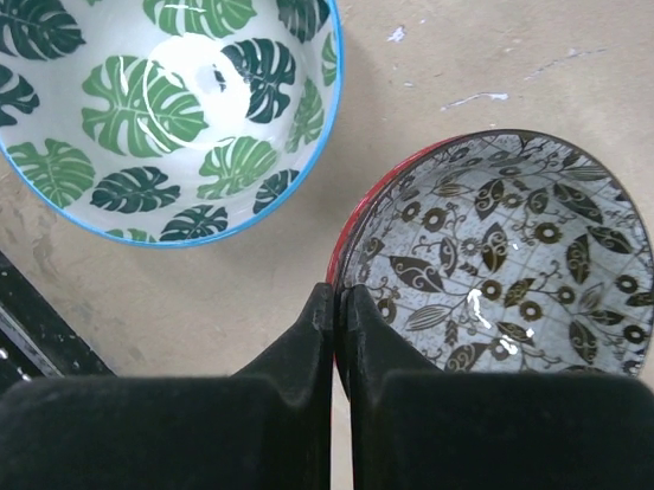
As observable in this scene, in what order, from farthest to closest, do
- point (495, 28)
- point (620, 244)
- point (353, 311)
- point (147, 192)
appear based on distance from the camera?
point (495, 28) → point (147, 192) → point (620, 244) → point (353, 311)

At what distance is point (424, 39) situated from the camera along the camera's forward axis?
0.21 meters

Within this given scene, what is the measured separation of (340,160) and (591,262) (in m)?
0.12

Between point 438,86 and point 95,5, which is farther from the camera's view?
point 438,86

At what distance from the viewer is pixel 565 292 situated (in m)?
0.17

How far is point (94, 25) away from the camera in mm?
184

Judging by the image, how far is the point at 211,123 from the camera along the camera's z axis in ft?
0.65

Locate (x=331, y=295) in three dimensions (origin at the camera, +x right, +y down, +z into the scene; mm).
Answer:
(1, 14, 129)

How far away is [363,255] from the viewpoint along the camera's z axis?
15.3 centimetres

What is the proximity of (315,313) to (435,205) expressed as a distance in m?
0.07

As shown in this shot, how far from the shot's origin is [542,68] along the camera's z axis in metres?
0.20

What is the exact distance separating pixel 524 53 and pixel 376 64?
0.220ft

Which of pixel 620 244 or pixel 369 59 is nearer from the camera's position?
pixel 620 244

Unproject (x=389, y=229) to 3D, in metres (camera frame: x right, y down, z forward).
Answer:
(0.021, -0.006, 0.160)

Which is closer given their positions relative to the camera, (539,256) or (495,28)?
(539,256)

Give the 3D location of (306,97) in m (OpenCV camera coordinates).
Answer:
(-0.007, -0.054, 0.170)

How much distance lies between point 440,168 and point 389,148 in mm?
70

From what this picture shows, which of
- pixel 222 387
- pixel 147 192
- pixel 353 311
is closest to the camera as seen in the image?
pixel 222 387

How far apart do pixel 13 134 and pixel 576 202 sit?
7.77 inches

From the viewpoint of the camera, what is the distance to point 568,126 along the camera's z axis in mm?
207

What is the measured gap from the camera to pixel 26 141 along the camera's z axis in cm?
16.3

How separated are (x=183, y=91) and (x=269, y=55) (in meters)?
0.04

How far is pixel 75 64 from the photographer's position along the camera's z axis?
18.3 centimetres
